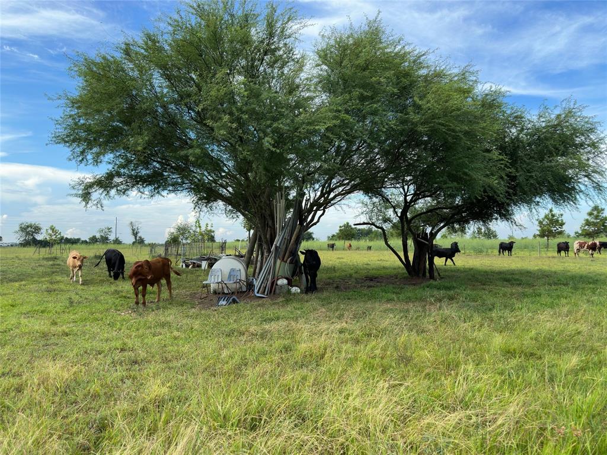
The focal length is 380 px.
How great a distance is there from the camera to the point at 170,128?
11.2 metres

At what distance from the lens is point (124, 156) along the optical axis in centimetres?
1236

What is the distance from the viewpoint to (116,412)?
11.3ft

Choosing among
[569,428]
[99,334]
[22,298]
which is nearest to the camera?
[569,428]

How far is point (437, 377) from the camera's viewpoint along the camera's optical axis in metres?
4.17

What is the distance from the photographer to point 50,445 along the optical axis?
289cm

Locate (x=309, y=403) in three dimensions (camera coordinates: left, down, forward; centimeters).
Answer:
(-6, 162, 346)

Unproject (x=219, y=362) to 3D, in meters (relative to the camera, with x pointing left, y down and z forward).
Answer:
(1.08, 1.72, 4.79)

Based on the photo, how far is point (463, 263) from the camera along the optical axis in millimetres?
26500

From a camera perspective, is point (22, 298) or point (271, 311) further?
point (22, 298)

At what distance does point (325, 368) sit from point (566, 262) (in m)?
28.1

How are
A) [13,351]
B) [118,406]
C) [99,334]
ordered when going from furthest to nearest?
[99,334] > [13,351] > [118,406]

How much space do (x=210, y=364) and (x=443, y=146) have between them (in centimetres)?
979

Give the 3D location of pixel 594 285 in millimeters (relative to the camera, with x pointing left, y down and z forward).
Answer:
(-10145, 2017, 13102)

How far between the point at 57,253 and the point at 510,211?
3769 centimetres

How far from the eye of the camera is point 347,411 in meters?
3.24

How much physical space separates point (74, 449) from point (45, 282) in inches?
552

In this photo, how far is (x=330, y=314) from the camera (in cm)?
826

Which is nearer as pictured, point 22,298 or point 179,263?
point 22,298

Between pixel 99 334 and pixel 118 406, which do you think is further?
pixel 99 334

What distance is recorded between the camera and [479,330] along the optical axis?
6453 mm

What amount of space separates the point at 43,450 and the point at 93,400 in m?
0.95

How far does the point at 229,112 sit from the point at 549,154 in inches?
486
